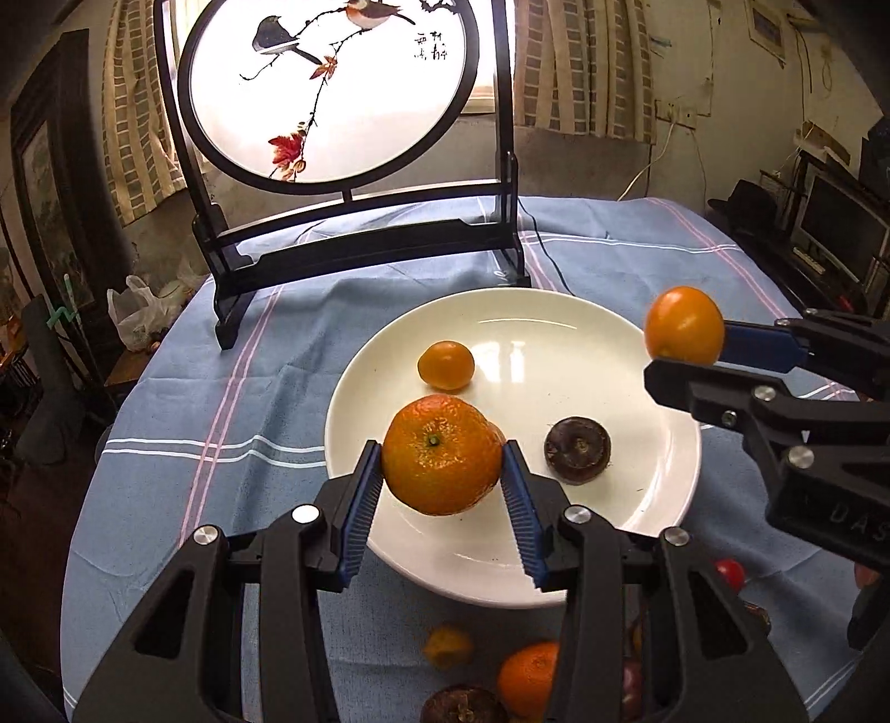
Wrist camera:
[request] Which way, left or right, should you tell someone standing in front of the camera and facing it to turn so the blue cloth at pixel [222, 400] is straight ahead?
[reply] Right.
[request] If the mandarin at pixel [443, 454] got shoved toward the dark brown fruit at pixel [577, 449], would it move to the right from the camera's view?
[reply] Yes.
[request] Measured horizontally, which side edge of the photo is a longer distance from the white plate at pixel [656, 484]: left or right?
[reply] Left.
